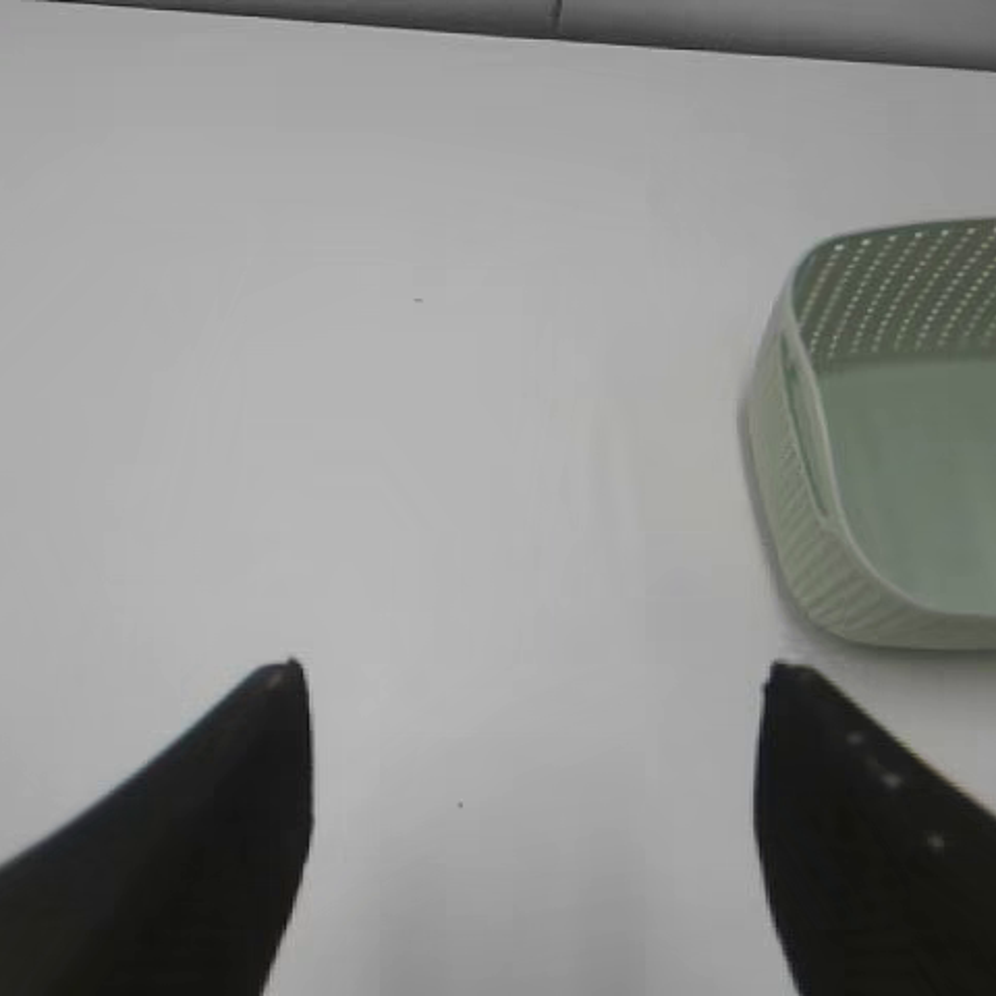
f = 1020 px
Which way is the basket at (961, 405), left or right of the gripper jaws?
Right
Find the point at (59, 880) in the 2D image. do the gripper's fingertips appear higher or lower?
Higher
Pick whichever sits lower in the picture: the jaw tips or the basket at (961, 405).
The jaw tips
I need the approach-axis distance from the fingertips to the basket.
About 0.373 m
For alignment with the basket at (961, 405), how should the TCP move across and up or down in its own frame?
Right 0.212 m; down 0.079 m
